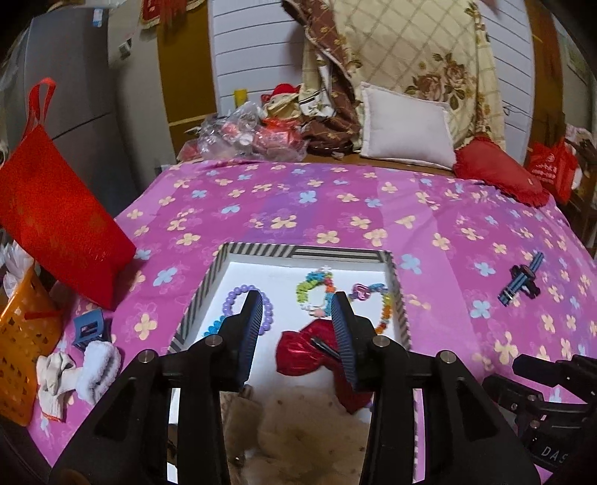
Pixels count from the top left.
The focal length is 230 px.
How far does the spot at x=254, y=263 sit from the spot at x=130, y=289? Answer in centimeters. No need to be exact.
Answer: It's about 21 centimeters.
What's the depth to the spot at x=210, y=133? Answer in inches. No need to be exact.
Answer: About 26 inches.
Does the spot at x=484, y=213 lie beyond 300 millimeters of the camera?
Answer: yes
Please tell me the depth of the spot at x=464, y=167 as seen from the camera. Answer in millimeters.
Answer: Depth: 654 millimeters.
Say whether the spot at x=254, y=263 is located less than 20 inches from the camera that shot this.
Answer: yes
